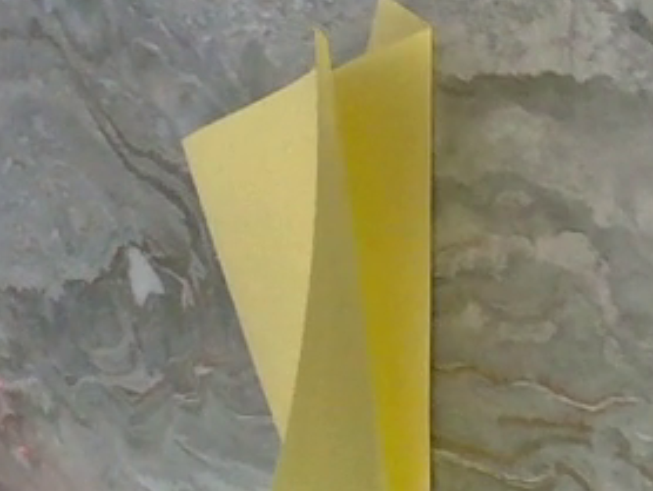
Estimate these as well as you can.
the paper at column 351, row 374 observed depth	18.8 centimeters
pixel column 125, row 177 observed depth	27.8 centimeters
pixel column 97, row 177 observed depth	29.5 centimeters
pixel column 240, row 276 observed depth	23.7 centimeters
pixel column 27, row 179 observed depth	34.6 centimeters
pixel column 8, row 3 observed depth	32.0 centimeters
